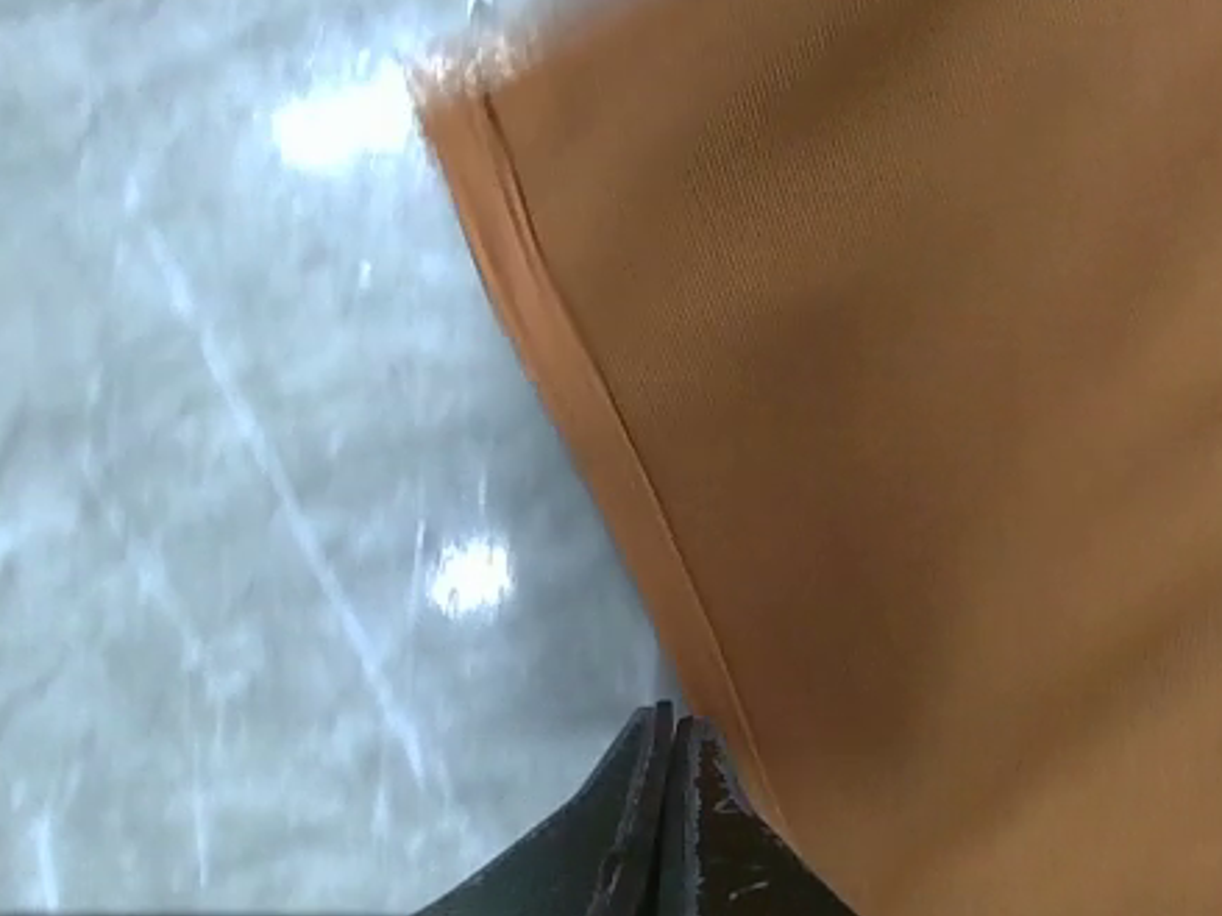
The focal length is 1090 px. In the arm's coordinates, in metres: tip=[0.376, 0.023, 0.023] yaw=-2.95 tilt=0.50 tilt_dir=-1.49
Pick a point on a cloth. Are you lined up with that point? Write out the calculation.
Cloth: pixel (1070, 346)
Going straight down, the gripper lands at: (678, 697)
Gap right in the image ≈ 0.052 m
Gap up in the image ≈ 0.052 m
Image right, in the arm's axes = (cos(yaw), sin(yaw)) = (cos(-2.95), sin(-2.95)) = (-0.982, -0.190)
Image up, in the arm's axes = (-sin(yaw), cos(yaw)) = (0.190, -0.982)
Move = gap right * image right + gap up * image up = 0.052 * (-0.982, -0.190) + 0.052 * (0.190, -0.982) = (-0.041, -0.061) m
Goal = tip + move = (0.376, 0.023) + (-0.041, -0.061) = (0.335, -0.038) m
Distance to move = sqrt((-0.041)^2 + (-0.061)^2) = 0.073 m
Lined up (within 0.02 m)? 0.073 >= 0.02, so no
